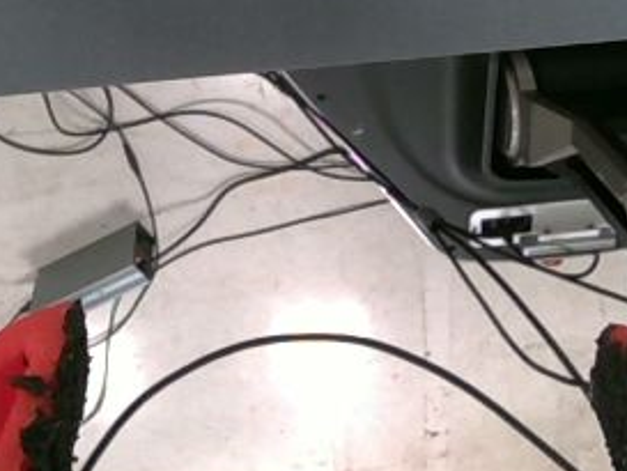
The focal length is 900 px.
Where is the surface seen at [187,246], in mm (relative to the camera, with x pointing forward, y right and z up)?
(1070, -151, -12)

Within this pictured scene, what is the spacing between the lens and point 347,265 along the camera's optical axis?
1.099 meters

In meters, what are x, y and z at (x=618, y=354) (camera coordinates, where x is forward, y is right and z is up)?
(0.091, 0.030, -0.011)

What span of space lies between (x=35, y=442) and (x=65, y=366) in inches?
0.40

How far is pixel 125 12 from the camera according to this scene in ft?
0.717

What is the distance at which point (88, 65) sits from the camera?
0.750 ft

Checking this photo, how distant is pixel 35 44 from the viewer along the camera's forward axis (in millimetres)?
222

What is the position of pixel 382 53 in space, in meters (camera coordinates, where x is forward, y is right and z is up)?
(0.234, 0.018, 0.048)

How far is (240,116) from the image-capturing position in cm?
102.8

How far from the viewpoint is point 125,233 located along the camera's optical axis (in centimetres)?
108.7

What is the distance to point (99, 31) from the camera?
0.222 metres

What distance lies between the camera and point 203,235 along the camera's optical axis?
3.510 feet

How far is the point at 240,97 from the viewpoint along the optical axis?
1021 mm
